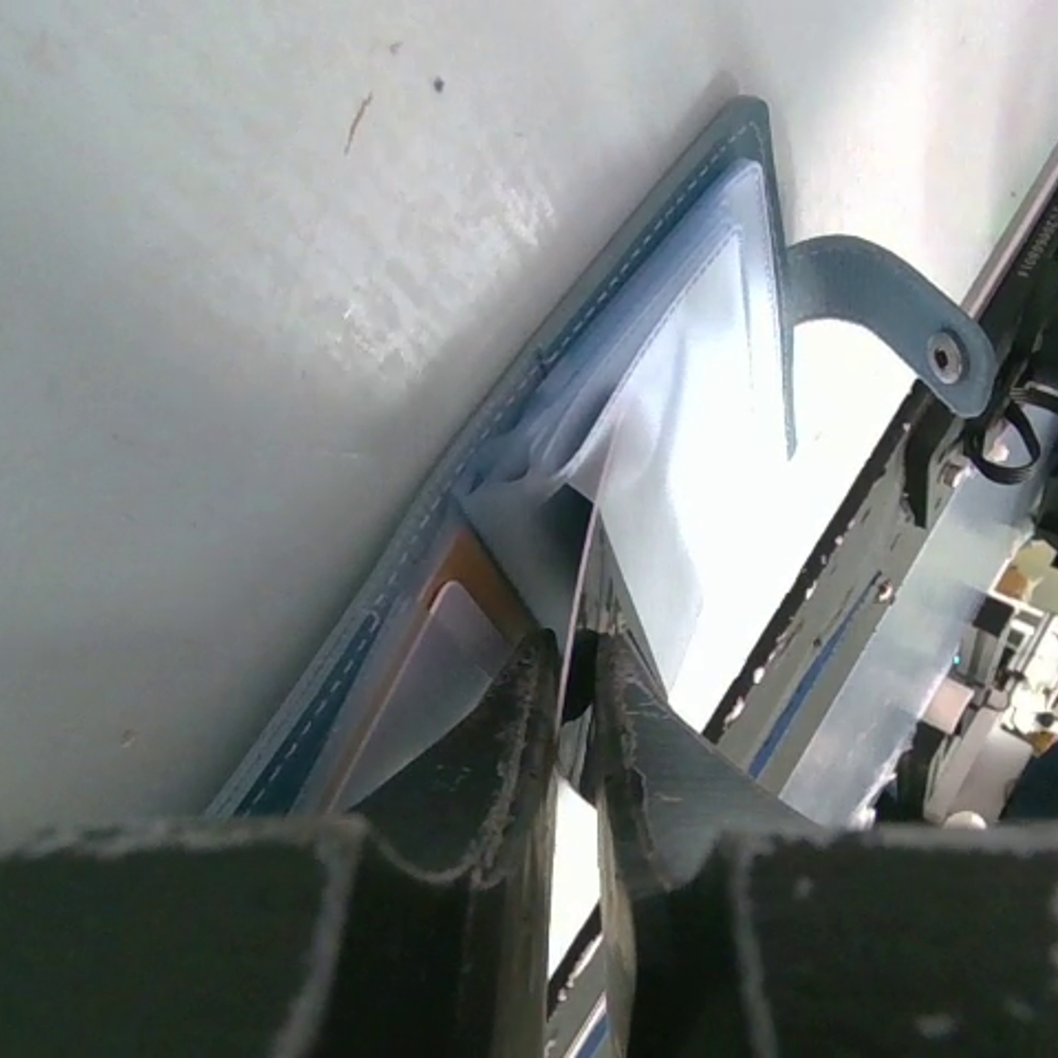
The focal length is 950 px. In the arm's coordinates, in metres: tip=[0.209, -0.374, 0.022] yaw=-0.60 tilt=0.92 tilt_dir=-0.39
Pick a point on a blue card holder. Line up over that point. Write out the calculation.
Blue card holder: pixel (843, 276)
Going straight down, the gripper lands at: (534, 622)
Gap right in the picture ~ 0.089 m
Gap up in the picture ~ 0.028 m
Picture right, in the arm's axes = (cos(yaw), sin(yaw)) = (cos(-0.60), sin(-0.60)) = (0.825, -0.565)
Picture up, in the arm's axes = (-sin(yaw), cos(yaw)) = (0.565, 0.825)
Move = gap right * picture right + gap up * picture up = 0.089 * (0.825, -0.565) + 0.028 * (0.565, 0.825) = (0.089, -0.027) m
Goal = tip + move = (0.209, -0.374) + (0.089, -0.027) = (0.298, -0.401) m
Length of the move = sqrt(0.089**2 + (-0.027)**2) = 0.093 m
Lined up before moving (within 0.02 m)? 0.093 >= 0.02, so no
